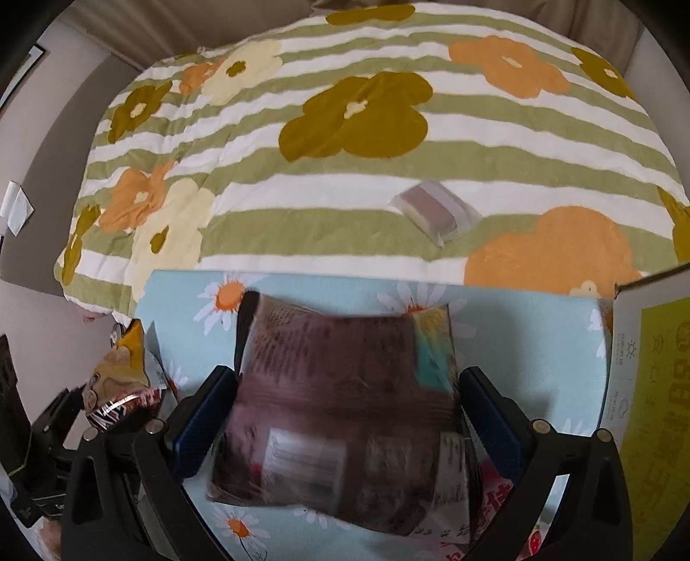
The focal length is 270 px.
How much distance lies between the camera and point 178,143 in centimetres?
51.9

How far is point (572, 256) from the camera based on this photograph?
0.262m

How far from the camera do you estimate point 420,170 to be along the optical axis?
354 millimetres

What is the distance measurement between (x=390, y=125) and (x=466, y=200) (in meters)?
0.191

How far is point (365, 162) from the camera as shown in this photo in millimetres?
376

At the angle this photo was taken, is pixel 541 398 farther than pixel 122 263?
No

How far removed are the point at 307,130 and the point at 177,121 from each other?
0.516 metres

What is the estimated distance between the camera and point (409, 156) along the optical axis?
363mm

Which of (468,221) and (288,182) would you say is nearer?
(468,221)

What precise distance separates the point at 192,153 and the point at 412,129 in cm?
49.4

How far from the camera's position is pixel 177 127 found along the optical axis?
1.781ft

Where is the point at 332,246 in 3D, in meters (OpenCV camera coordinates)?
(-0.020, -0.065, 0.351)

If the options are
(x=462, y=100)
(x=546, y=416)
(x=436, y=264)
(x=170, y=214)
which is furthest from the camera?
(x=170, y=214)

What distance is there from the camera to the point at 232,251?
1.270 ft

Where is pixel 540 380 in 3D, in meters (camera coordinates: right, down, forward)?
(0.120, 0.053, 0.126)

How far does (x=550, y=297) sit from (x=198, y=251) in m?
0.498

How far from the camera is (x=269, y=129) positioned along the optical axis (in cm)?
43.4
